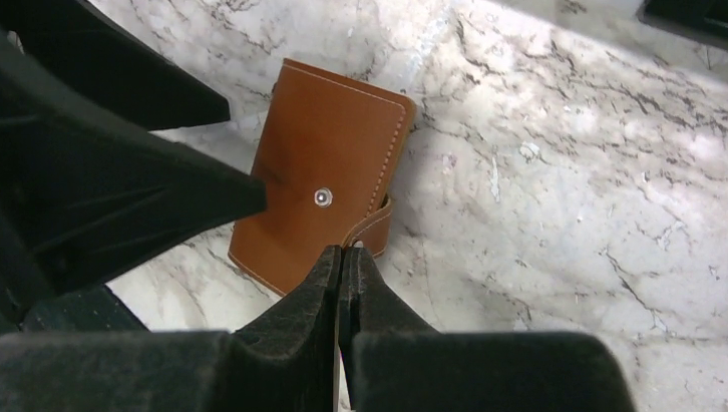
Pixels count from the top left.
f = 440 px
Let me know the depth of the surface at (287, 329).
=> The surface at (287, 329) sits 7.9 cm from the camera.
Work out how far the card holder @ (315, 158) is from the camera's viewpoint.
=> The scene depth at the card holder @ (315, 158) is 19.1 cm.
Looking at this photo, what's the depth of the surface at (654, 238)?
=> Measured from the camera, the surface at (654, 238) is 16.0 cm away.
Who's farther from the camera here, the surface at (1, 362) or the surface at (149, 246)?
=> Checking the surface at (1, 362) against the surface at (149, 246), the farther from the camera turns out to be the surface at (149, 246).
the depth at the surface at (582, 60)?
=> The surface at (582, 60) lies at roughly 16.6 cm from the camera.
